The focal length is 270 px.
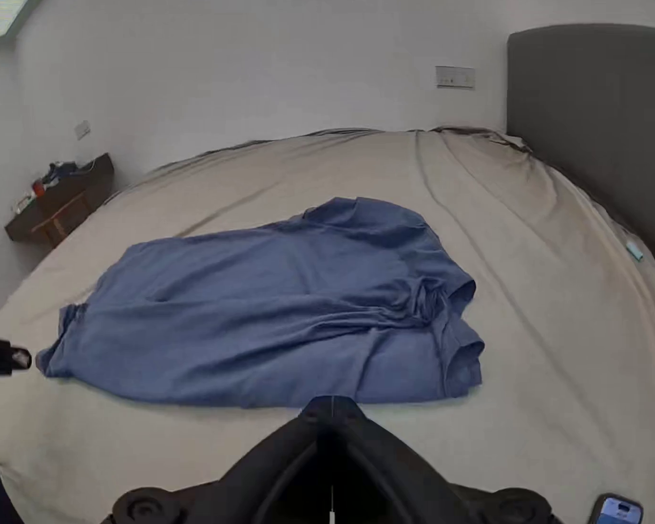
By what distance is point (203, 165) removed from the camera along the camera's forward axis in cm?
108.3

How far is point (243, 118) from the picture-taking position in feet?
3.888

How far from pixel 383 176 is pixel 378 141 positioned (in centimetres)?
39.0

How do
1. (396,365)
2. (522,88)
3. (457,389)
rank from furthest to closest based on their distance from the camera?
(522,88), (396,365), (457,389)

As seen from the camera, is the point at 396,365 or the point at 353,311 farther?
the point at 353,311

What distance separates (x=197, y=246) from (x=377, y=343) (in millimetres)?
402

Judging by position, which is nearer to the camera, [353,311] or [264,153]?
[353,311]

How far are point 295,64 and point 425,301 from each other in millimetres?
1198

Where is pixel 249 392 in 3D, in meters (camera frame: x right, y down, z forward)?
(-0.080, 0.130, 0.244)

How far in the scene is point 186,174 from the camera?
101.7 centimetres

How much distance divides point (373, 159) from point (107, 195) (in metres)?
1.826

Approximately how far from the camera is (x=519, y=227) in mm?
411

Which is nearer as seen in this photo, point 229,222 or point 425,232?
point 425,232

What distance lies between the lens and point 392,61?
950 mm

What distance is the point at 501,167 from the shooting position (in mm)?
658

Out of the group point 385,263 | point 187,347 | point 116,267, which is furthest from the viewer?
point 116,267

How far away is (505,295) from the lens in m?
0.299

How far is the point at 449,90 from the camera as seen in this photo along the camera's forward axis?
0.981 m

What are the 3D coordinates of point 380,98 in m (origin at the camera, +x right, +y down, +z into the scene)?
(0.228, -0.737, 1.063)

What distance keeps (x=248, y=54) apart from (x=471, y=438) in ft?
4.764

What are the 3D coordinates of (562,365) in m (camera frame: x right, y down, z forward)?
(0.257, 0.106, 0.206)

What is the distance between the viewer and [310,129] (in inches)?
47.05

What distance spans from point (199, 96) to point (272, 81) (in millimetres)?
389
